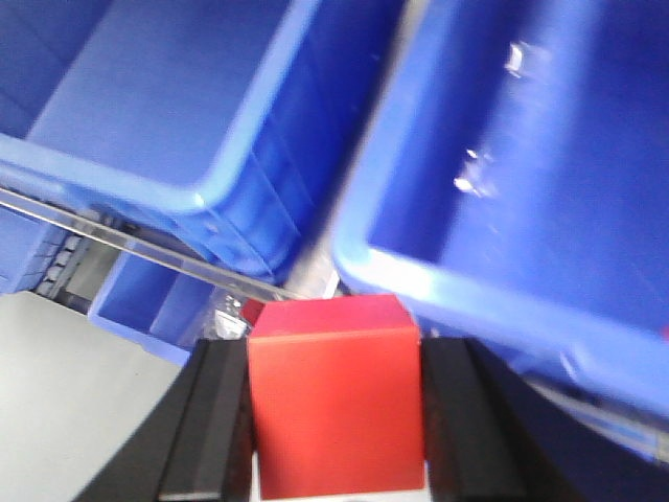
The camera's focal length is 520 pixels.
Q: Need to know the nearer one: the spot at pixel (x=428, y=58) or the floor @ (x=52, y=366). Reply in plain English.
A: For the spot at pixel (x=428, y=58) versus the floor @ (x=52, y=366), closer to the camera is the spot at pixel (x=428, y=58).
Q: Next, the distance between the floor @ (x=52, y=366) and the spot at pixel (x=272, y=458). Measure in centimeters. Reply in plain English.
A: Taking depth into account, the floor @ (x=52, y=366) and the spot at pixel (x=272, y=458) are 146.6 centimeters apart.
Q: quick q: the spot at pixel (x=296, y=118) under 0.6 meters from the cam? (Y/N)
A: Y
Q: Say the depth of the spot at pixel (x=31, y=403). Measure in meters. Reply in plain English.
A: The distance between the lens and the spot at pixel (x=31, y=403) is 1.330 meters.
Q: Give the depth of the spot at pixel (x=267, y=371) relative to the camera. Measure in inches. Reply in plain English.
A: In this image, the depth of the spot at pixel (x=267, y=371) is roughly 3.9 inches.
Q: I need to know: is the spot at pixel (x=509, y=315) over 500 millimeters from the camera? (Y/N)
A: N
